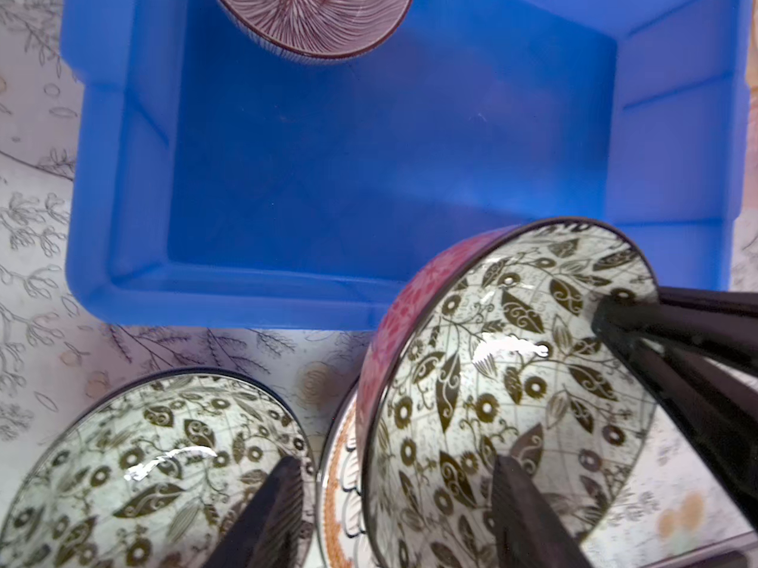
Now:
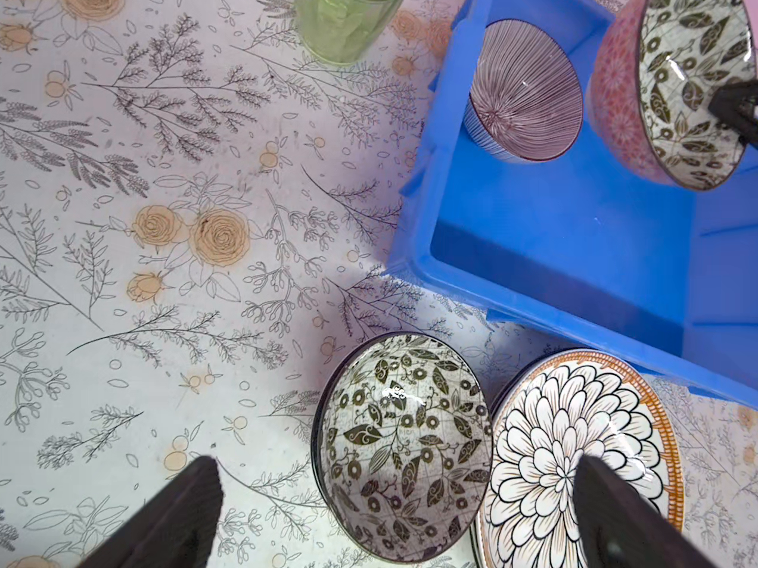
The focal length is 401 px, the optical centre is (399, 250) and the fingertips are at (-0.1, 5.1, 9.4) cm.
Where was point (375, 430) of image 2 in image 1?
[172, 486]
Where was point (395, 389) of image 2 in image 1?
[194, 426]
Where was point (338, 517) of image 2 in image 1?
out of view
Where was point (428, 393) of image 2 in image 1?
[241, 421]
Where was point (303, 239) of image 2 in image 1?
[8, 247]
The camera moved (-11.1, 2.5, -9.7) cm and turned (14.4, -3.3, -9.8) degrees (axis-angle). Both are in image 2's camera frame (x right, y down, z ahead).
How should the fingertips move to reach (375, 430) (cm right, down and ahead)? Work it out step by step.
Same point in image 1: (172, 486)
Lens distortion: small
Without the rotation = (172, 486) rotated by (-14.4, 3.3, 9.8) degrees = (110, 584)
Shift in x = 110 - 375 = -265 px
Pixels from centre = 110 - 399 = -289 px
Depth = (focal length * move right - pixels from centre * move ahead) / shift = (401 * (-11.1) - (-289) * (-9.7)) / (-265) = (-4451.1 - 2803.3) / (-265) = -7254.4 / (-265) = 27.4 cm
Right of the camera: about -1.6 cm
Down from the camera: about 11.5 cm
Offset = (right, down, depth) - fingertips = (-1.6, 11.5, 27.4) - (-0.1, 5.1, 9.4) = (-1.5, 6.4, 18.0) cm
Between the fingers? no
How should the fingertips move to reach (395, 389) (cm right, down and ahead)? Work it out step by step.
Same point in image 1: (194, 426)
Lens distortion: small
Without the rotation = (194, 426) rotated by (-14.4, 3.3, 9.8) degrees = (156, 512)
Shift in x = 156 - 395 = -239 px
Pixels from centre = 156 - 399 = -243 px
Depth = (focal length * move right - pixels from centre * move ahead) / shift = (401 * (-11.1) - (-243) * (-9.7)) / (-239) = (-4451.1 - 2357.1) / (-239) = -6808.2 / (-239) = 28.5 cm
Right of the camera: about -0.2 cm
Down from the camera: about 9.2 cm
Offset = (right, down, depth) - fingertips = (-0.2, 9.2, 28.5) - (-0.1, 5.1, 9.4) = (-0.1, 4.1, 19.1) cm
Between the fingers? no
